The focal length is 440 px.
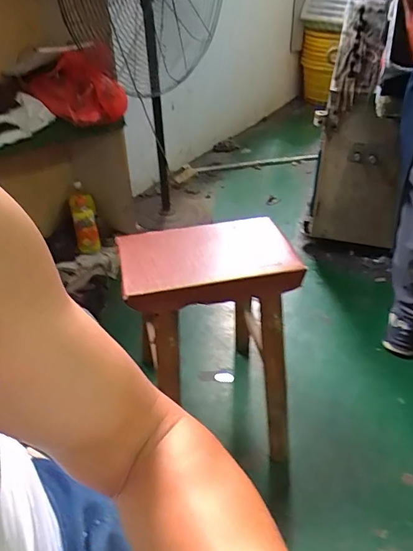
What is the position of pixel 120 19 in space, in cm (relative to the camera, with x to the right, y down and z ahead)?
(-27.4, -82.1, 141.6)

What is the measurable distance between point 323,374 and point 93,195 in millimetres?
1139

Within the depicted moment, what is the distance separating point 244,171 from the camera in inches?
103.87

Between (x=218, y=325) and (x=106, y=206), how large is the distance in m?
0.711

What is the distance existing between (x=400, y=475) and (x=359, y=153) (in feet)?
3.470

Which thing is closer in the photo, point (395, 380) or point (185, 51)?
point (395, 380)

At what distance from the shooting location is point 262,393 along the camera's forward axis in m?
1.293

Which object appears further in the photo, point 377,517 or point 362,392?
point 362,392

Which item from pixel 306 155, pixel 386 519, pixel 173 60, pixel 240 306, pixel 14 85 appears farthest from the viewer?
pixel 306 155

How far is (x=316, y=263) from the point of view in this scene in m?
1.848

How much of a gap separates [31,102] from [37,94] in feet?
0.292

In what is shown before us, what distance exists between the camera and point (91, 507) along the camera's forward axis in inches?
17.31

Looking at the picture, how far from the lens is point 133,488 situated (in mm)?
326

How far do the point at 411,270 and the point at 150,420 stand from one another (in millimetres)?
1144

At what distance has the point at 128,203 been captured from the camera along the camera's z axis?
70.63 inches

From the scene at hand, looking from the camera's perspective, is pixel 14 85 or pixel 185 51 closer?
pixel 14 85

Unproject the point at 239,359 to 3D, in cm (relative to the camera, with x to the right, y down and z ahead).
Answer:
(10.0, 25.8, 135.0)

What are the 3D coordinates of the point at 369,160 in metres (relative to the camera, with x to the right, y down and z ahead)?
(0.593, -0.419, 1.603)

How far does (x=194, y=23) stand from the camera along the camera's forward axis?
66.15 inches

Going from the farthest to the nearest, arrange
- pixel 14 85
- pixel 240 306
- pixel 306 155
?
pixel 306 155 > pixel 14 85 > pixel 240 306

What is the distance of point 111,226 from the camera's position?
1.845 metres

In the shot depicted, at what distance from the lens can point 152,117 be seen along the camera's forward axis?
1.860 meters

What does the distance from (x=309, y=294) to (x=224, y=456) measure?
4.275ft
